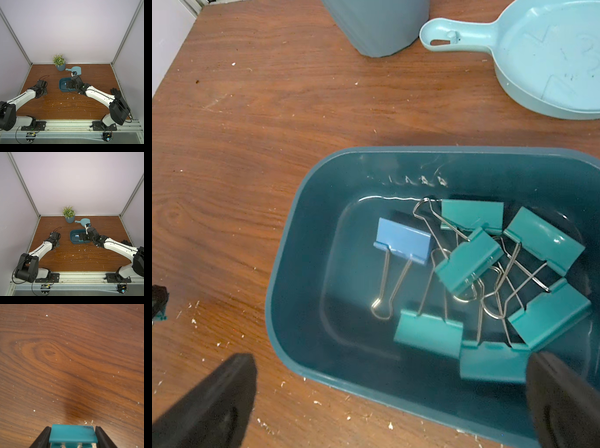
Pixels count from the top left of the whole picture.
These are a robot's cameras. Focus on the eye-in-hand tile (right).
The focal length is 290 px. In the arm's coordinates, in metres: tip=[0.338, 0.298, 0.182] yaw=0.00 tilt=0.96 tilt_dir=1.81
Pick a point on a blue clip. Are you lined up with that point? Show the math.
Blue clip: at (401, 244)
Going straight down, the gripper lands at: (438, 364)
Gap right in the image ≈ -0.024 m
Gap up in the image ≈ 0.089 m
Image right, in the arm's axes = (cos(yaw), sin(yaw)) = (cos(0.00), sin(0.00)) = (1.000, 0.000)
Image up, in the arm's axes = (-sin(yaw), cos(yaw)) = (0.000, 1.000)
Move = gap right · image right + gap up · image up = -0.024 · (1.000, 0.000) + 0.089 · (0.000, 1.000) = (-0.024, 0.089) m
New position = tip + move = (0.338, 0.298) + (-0.024, 0.089) = (0.314, 0.387) m
Length of the move = √((-0.024)² + 0.089²) = 0.092 m
Lined up (within 0.02 m)? 0.092 ≥ 0.02, so no
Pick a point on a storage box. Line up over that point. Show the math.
Storage box: at (445, 152)
Going straight down, the gripper lands at: (438, 364)
Gap right in the image ≈ 0.025 m
Gap up in the image ≈ 0.134 m
Image right, in the arm's axes = (cos(yaw), sin(yaw)) = (cos(0.00), sin(0.00)) = (1.000, 0.000)
Image up, in the arm's axes = (-sin(yaw), cos(yaw)) = (0.000, 1.000)
Move = gap right · image right + gap up · image up = 0.025 · (1.000, 0.000) + 0.134 · (0.000, 1.000) = (0.025, 0.134) m
New position = tip + move = (0.338, 0.298) + (0.025, 0.134) = (0.363, 0.432) m
Length of the move = √(0.025² + 0.134²) = 0.136 m
Lined up to begin with (within 0.02 m)? 0.136 ≥ 0.02, so no
